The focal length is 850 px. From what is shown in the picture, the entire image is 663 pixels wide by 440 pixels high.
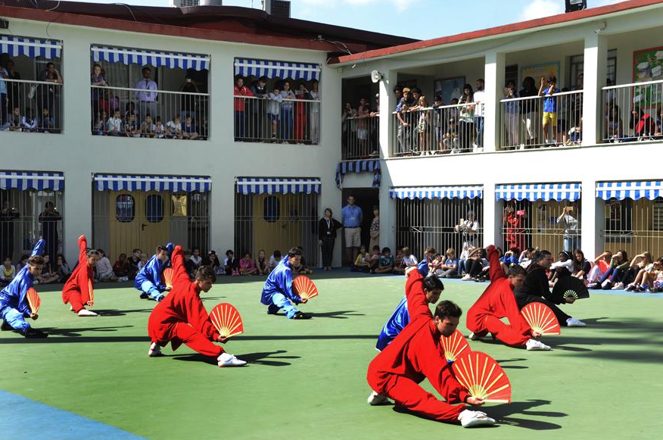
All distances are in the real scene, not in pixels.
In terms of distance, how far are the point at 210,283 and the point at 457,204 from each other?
51.7 feet

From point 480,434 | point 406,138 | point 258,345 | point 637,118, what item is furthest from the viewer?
point 406,138

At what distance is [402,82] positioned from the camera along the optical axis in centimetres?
2674

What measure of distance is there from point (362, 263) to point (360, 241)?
113cm

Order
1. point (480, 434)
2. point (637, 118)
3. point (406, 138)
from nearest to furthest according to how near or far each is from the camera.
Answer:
point (480, 434)
point (637, 118)
point (406, 138)

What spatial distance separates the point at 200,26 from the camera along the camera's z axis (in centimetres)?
2619

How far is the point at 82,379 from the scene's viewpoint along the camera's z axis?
914 centimetres

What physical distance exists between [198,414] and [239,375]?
1813 millimetres

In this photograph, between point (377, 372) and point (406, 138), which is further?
point (406, 138)

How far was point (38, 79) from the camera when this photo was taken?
74.2 feet

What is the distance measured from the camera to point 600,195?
1983cm

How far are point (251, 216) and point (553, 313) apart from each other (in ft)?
47.9

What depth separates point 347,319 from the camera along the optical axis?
1405 cm

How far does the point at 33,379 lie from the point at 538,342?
6.21 metres

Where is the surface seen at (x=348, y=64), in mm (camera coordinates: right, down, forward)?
(510, -4650, 25552)

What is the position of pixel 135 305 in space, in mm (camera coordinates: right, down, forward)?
(-3688, 1606, 16018)

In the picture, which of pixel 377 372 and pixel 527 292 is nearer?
pixel 377 372

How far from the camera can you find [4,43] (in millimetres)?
20753

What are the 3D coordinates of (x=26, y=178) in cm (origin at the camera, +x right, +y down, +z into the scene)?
(-747, -102, 2092)

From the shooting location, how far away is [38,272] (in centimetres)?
1206

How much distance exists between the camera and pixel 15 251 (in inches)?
862

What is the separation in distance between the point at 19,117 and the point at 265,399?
15279 millimetres

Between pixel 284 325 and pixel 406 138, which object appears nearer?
pixel 284 325
